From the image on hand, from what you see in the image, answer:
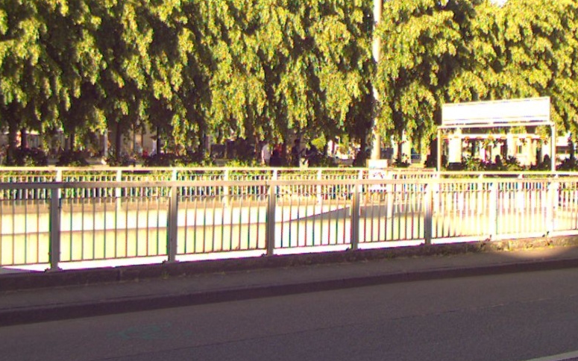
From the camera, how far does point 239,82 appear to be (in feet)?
66.3

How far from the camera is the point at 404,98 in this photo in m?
22.2

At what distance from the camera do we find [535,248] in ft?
36.7

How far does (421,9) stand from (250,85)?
5.44m

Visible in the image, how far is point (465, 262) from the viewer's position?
9.98 m

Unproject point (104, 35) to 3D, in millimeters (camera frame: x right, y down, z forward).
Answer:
(-5037, -3814, 19705)

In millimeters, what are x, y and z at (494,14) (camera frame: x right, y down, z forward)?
(6441, -5035, 23278)

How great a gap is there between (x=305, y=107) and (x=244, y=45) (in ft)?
7.96

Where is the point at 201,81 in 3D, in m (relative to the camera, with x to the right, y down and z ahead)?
(-2.54, -2.76, 21.10)

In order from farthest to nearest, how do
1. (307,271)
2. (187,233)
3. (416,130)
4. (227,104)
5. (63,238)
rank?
(416,130) → (227,104) → (187,233) → (63,238) → (307,271)

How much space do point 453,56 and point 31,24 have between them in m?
12.5

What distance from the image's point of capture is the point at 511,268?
32.0 feet

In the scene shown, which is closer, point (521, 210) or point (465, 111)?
point (521, 210)

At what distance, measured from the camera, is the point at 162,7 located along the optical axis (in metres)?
19.8

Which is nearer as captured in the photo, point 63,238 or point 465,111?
point 63,238

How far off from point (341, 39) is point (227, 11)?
3436mm

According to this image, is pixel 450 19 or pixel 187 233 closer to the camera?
pixel 187 233

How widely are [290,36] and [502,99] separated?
6316mm

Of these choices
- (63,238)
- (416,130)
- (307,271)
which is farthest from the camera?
(416,130)

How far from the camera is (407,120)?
22348 millimetres

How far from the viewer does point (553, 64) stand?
24137mm

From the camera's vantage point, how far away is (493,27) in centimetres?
2376

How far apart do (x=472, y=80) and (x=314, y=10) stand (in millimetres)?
5056
